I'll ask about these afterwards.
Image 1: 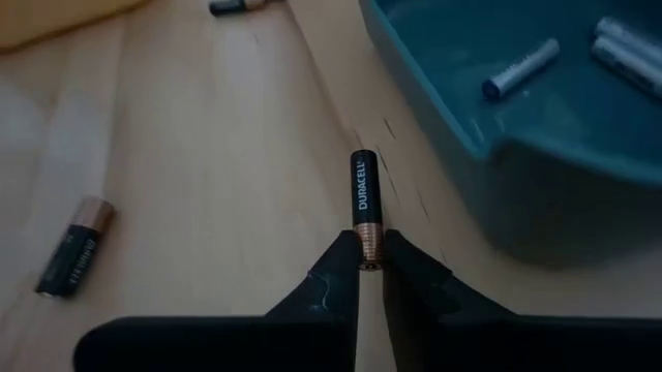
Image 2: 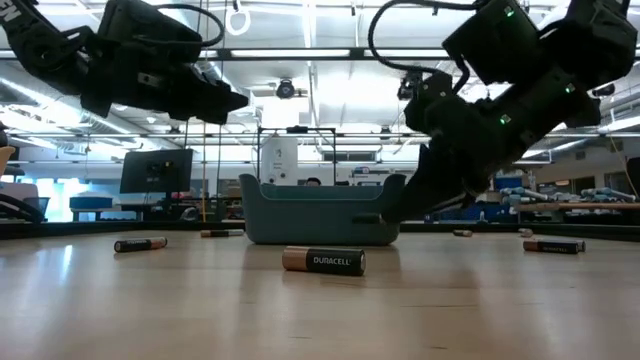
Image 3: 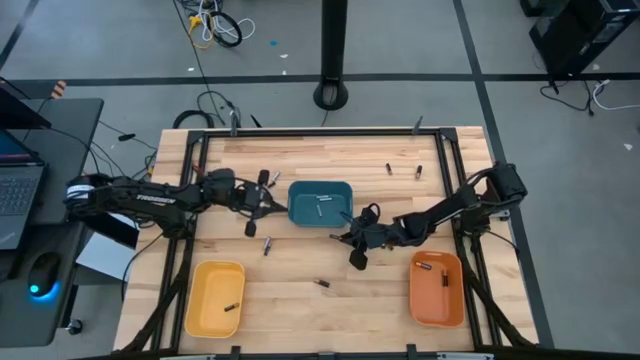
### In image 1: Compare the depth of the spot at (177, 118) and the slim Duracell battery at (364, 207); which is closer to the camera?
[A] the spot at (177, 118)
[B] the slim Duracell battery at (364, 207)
B

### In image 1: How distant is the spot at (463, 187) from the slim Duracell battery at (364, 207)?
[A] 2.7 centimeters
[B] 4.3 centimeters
B

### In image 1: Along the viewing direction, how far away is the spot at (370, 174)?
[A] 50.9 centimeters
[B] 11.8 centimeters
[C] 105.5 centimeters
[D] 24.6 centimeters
B

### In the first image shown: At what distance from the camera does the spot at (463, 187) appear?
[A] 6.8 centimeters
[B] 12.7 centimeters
B

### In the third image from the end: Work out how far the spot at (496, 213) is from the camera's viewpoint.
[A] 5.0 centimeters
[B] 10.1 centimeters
B

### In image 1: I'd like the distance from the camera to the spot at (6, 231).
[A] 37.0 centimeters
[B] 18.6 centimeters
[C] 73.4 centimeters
B

